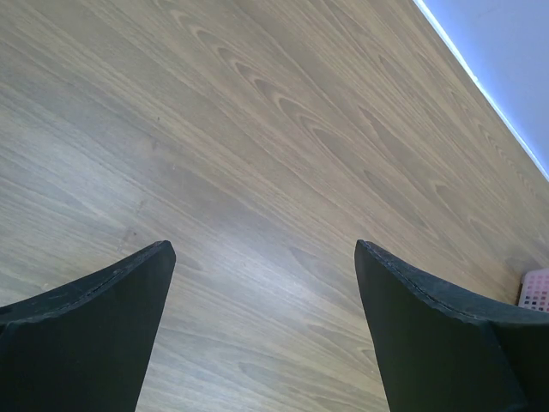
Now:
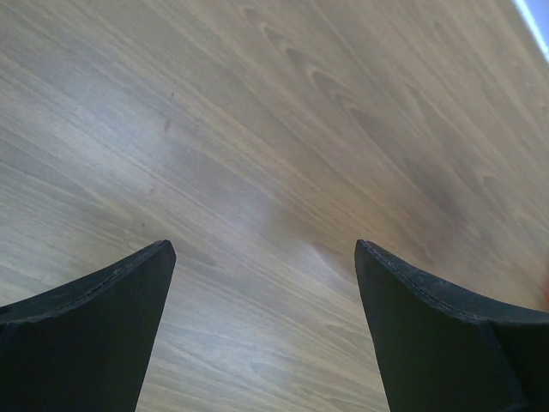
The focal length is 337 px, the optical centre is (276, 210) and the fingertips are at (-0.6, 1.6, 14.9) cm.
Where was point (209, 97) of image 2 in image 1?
[191, 121]
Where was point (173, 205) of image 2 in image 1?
[162, 215]
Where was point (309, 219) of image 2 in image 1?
[284, 226]
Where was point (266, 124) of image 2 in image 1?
[241, 143]
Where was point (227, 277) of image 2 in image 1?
[213, 281]
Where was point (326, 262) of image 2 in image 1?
[303, 265]
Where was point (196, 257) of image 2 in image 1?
[184, 262]
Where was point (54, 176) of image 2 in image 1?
[54, 191]
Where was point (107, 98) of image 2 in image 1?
[102, 123]
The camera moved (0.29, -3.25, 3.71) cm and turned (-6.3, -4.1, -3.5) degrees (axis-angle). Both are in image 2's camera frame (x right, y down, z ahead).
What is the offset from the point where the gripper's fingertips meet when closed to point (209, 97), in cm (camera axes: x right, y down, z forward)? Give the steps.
In image 1: (191, 121)
Lens distortion: small
Corrected for the turn = (191, 121) rotated by (6.3, 4.1, 3.5) degrees = (220, 77)
Disparity in y = 77 - 97 = -20 px
Pixels from centre = 77 - 210 = -133 px
Depth = (focal length · move down - pixels from centre · move ahead) / disparity = (337 · (-3.25) - (-133) · 3.71) / (-20) = (-1095.25 - (-493.43)) / (-20) = -601.82 / (-20) = 30.1 cm
Right of the camera = (x - centre x) · depth / focal length = (209 - 276) · 30.1 / 337 = -6.0 cm
Down from the camera = (y - centre y) · depth / focal length = (97 - 210) · 30.1 / 337 = -10.1 cm
Offset = (right, down, depth) - fingertips = (-6.0, -10.1, 30.1) - (-0.6, 1.6, 14.9) = (-5.4, -11.7, 15.2) cm
Is that point where the fingertips would close? no
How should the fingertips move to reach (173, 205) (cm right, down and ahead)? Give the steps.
In image 1: (162, 215)
Lens distortion: small
Corrected for the turn = (162, 215) rotated by (6.3, 4.1, 3.5) degrees = (189, 172)
Disparity in y = 172 - 205 = -33 px
Pixels from centre = 172 - 210 = -38 px
Depth = (focal length · move down - pixels from centre · move ahead) / disparity = (337 · (-3.25) - (-38) · 3.71) / (-33) = (-1095.25 - (-140.98)) / (-33) = -954.27 / (-33) = 28.9 cm
Right of the camera = (x - centre x) · depth / focal length = (173 - 276) · 28.9 / 337 = -8.8 cm
Down from the camera = (y - centre y) · depth / focal length = (205 - 210) · 28.9 / 337 = -0.4 cm
Offset = (right, down, depth) - fingertips = (-8.8, -0.4, 28.9) - (-0.6, 1.6, 14.9) = (-8.2, -2.0, 14.0) cm
Is that point where the fingertips would close? no
